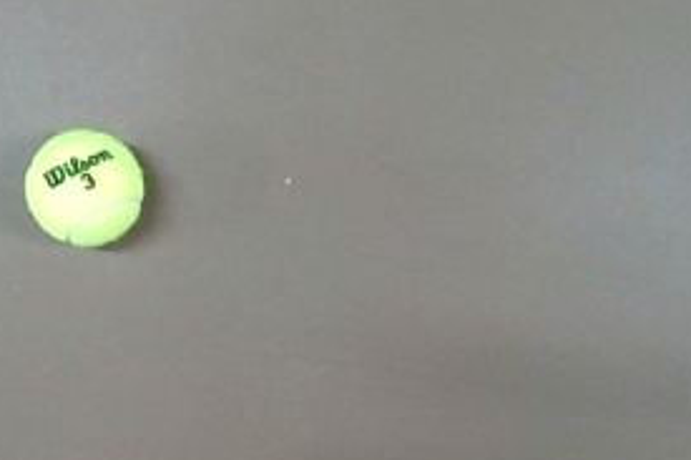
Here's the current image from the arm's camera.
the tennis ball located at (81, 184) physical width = 3 inches.
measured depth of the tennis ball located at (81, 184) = 22 inches.
